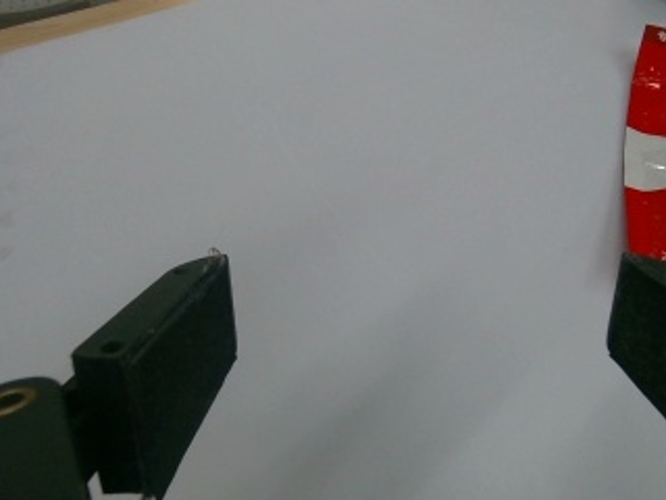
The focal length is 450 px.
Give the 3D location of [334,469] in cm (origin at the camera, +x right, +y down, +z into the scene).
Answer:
(0.1, 7.1, 14.6)

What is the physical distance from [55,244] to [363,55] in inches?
8.56

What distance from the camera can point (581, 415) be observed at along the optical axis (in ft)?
0.495

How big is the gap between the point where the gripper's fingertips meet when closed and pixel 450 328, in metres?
0.072

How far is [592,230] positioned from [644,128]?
9.6 cm

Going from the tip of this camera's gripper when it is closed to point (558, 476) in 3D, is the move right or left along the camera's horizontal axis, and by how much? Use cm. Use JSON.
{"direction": "right", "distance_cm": 5.3}

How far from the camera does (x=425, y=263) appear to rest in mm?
195

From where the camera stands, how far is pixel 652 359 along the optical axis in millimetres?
79

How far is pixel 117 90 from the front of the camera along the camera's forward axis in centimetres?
28.8

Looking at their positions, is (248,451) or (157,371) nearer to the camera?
(157,371)

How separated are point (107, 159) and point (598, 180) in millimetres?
257

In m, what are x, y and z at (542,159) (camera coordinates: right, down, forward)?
(0.114, -0.049, 0.235)

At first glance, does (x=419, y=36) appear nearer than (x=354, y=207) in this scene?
No

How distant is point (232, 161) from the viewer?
243 mm

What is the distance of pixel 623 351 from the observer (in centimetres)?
8.7

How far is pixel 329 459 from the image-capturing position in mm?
148

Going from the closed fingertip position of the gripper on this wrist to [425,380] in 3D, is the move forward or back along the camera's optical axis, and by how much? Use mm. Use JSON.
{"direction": "forward", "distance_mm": 50}

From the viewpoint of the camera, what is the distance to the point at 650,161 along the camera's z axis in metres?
0.224

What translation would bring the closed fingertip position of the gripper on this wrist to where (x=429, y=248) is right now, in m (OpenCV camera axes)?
(0.024, -0.008, 0.088)

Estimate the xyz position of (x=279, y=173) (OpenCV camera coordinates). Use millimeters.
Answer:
(-27, -39, 236)

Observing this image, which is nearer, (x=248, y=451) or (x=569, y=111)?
(x=248, y=451)

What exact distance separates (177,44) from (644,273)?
12.90 inches

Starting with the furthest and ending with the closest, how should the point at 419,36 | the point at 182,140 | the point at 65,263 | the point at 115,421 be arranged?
the point at 419,36 > the point at 182,140 > the point at 65,263 > the point at 115,421

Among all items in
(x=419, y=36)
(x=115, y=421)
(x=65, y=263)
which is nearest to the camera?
(x=115, y=421)

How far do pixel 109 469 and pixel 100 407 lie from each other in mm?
11

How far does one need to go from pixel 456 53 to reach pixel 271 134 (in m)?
0.149

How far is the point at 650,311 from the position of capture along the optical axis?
0.079m
